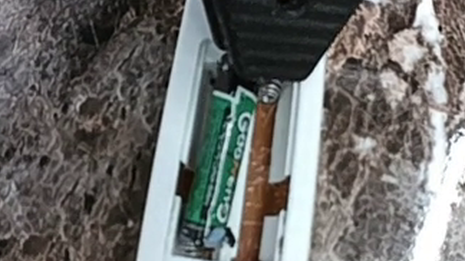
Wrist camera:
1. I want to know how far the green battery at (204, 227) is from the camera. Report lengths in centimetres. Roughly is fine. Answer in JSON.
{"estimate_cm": 10}
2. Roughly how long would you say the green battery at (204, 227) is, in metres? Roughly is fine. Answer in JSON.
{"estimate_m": 0.04}
